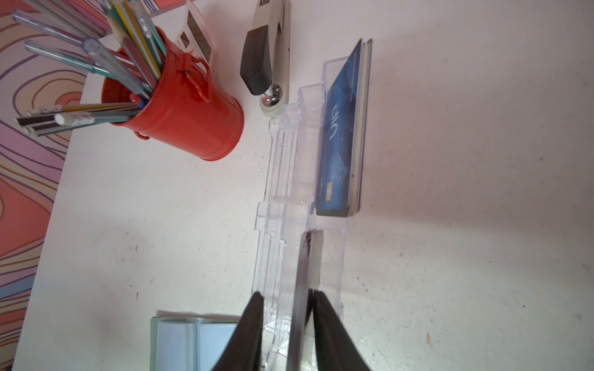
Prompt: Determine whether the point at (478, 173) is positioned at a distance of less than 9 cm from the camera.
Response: No.

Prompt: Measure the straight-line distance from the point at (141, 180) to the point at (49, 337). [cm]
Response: 32.9 cm.

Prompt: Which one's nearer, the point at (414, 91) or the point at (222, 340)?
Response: The point at (414, 91).

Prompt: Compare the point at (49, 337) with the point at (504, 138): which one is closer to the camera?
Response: The point at (504, 138).

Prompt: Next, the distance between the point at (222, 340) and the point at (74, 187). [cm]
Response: 43.8 cm.

